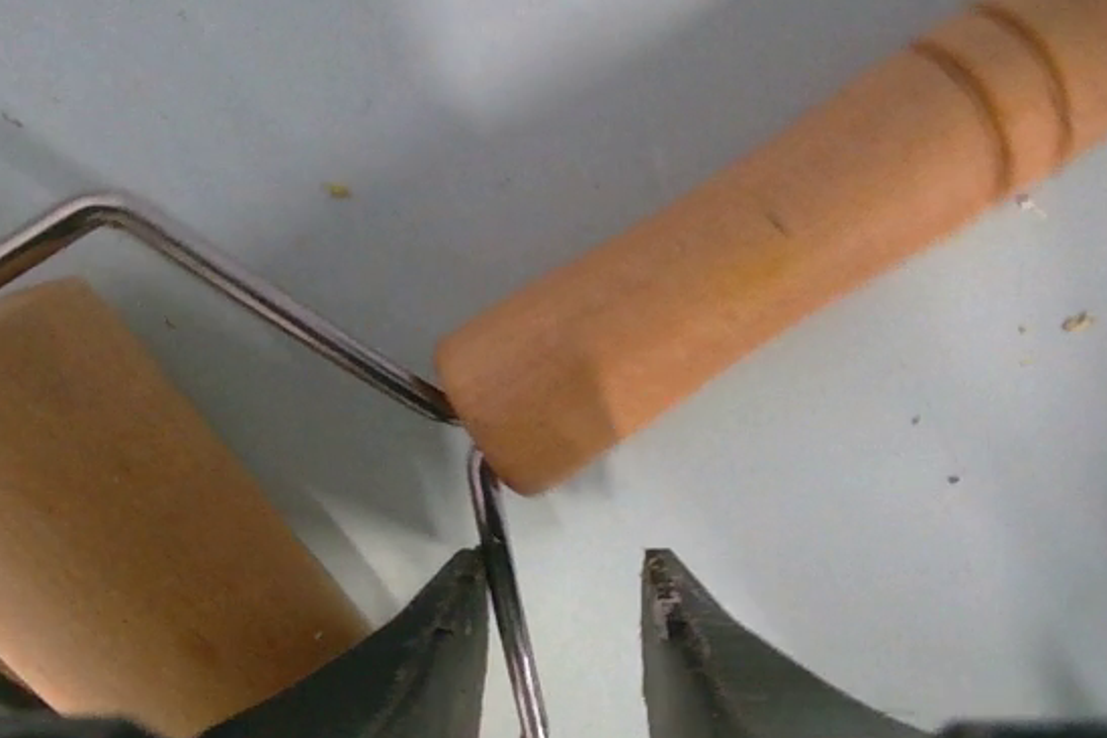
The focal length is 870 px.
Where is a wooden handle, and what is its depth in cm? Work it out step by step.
Location: (1023, 81)
Endpoints: (764, 146), (852, 286)
Span in pixels = √((852 − 764)² + (286 − 146)²) = 165 px
Actual span ≈ 2.5 cm
Distance = focal length × actual span ÷ span in pixels = 870 × 2.5 ÷ 165 = 13.2 cm
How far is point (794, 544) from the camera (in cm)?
17.1
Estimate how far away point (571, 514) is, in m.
0.159
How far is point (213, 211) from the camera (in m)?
0.130
